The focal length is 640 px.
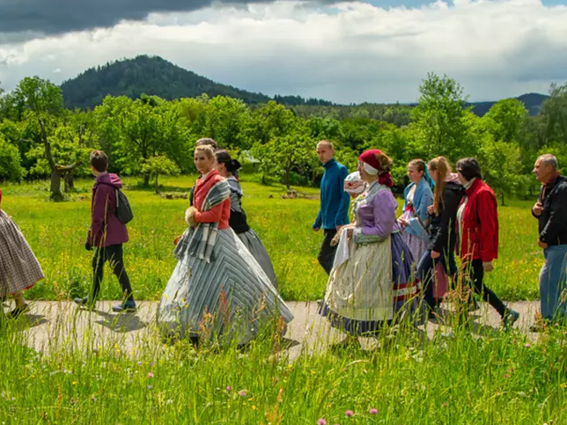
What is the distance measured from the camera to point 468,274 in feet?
21.9

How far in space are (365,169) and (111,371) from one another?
4138 mm

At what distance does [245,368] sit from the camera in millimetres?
5022

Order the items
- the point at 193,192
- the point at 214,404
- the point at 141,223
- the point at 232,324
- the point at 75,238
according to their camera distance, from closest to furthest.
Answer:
the point at 214,404, the point at 232,324, the point at 193,192, the point at 75,238, the point at 141,223

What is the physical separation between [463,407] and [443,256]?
469 cm

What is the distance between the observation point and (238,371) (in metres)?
4.95

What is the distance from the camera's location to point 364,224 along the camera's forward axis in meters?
7.63

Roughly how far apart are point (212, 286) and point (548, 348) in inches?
137

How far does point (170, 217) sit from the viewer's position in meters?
25.8

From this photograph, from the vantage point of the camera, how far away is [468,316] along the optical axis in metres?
6.56

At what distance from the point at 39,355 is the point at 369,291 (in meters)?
3.82

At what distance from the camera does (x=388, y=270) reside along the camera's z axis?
25.0ft

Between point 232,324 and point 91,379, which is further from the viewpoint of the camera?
point 232,324

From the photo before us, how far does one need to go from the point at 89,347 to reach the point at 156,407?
46.3 inches

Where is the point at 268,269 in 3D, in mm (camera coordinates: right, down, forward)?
(-226, 830, 9168)

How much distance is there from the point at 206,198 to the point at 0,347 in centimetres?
310

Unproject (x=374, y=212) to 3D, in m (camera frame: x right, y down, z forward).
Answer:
(1.03, 0.02, 7.59)

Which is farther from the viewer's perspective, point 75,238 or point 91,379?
point 75,238

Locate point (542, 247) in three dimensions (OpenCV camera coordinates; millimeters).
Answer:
(3646, 529, 9577)

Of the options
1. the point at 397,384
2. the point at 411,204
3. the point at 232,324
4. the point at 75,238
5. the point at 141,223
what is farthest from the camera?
the point at 141,223

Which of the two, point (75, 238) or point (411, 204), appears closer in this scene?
point (411, 204)

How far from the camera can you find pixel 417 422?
4325 mm

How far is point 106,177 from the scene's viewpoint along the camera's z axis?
9.03m
